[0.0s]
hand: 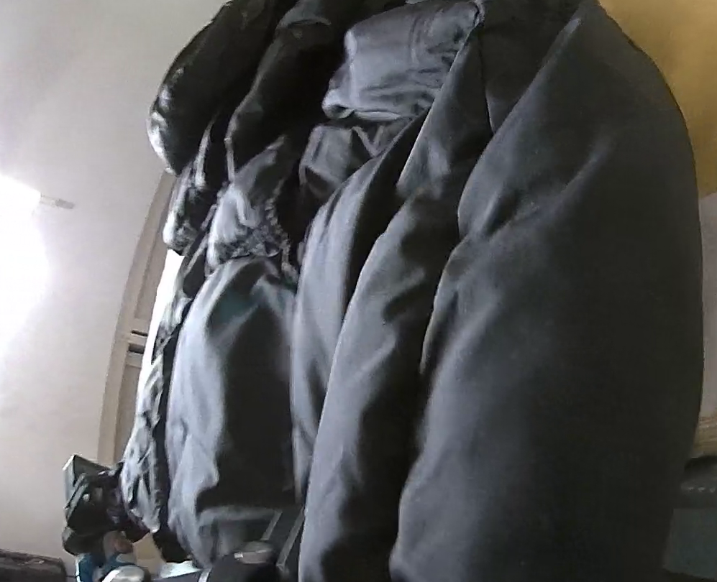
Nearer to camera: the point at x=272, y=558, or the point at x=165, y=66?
The point at x=272, y=558.

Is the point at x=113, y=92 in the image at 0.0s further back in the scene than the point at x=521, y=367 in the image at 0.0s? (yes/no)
Yes.

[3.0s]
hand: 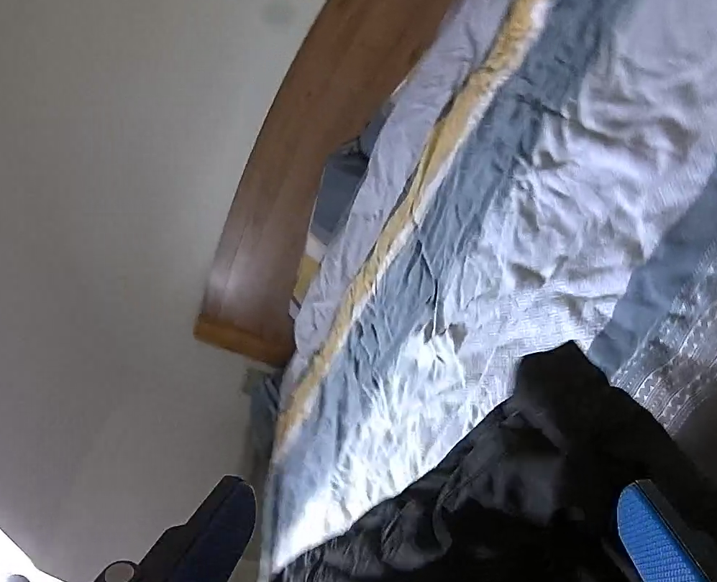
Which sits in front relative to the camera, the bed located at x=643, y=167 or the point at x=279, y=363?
The bed located at x=643, y=167.

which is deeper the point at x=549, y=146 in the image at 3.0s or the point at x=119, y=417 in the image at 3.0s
The point at x=119, y=417 in the image at 3.0s.

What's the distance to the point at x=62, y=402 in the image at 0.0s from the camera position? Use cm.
132.2 centimeters.

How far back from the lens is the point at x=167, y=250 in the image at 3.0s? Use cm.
175.3 centimeters.

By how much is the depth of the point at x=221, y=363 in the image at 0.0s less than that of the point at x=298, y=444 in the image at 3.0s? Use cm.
100.0 centimeters.

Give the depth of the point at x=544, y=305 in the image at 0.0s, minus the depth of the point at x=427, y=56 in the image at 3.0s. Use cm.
-109.2 centimeters.

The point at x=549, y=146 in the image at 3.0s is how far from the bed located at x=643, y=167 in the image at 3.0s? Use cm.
19.7 centimeters.

